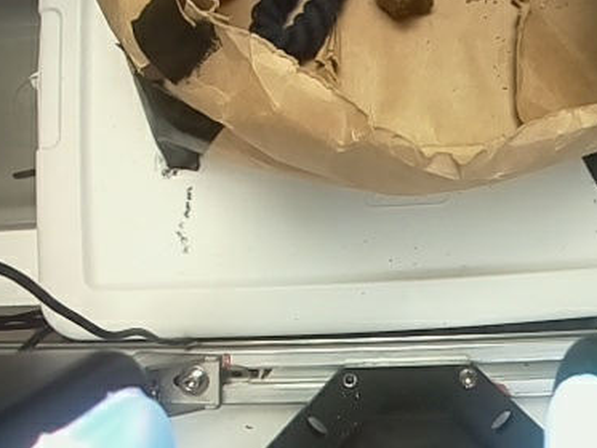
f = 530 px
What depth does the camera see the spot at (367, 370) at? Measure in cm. 27.0 centimeters.
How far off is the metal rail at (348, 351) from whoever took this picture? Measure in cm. 27.8 centimeters.
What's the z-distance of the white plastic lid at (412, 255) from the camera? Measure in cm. 28.1 centimeters.
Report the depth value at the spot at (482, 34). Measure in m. 0.285 meters.
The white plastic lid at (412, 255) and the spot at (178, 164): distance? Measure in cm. 13.6 centimeters.
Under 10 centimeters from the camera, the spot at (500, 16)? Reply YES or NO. NO.
